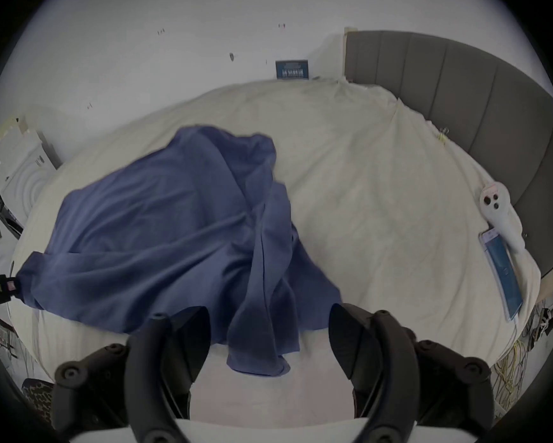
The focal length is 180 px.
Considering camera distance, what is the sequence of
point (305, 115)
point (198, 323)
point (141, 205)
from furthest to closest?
point (305, 115) → point (141, 205) → point (198, 323)

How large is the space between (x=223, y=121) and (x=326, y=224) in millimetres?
363

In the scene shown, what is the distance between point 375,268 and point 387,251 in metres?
0.026

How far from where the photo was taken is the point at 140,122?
0.612m

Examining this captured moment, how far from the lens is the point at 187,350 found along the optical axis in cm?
7.8

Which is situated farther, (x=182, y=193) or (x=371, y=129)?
(x=371, y=129)

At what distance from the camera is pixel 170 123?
46.0 centimetres

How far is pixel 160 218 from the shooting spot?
21.1cm

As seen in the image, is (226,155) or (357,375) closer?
(357,375)

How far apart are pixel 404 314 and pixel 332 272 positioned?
0.084 m

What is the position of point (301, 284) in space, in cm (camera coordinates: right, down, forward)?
(2.6, 6.5, 17.8)

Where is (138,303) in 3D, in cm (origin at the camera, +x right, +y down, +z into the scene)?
(-14.5, 8.5, 14.0)

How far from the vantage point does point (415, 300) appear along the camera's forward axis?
0.130m

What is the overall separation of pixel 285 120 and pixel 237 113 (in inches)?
5.73

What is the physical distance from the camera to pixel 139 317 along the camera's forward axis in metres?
0.133

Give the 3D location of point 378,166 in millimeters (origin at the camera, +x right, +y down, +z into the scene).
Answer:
(152, -83, 235)

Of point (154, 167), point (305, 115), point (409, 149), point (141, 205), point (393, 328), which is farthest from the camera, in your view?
point (305, 115)

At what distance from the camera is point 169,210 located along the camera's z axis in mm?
218

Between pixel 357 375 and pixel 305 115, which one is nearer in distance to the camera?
pixel 357 375

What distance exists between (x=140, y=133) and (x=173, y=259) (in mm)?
587

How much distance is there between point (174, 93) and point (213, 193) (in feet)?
3.226

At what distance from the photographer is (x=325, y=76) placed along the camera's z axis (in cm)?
79.4

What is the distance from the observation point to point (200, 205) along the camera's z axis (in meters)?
0.218
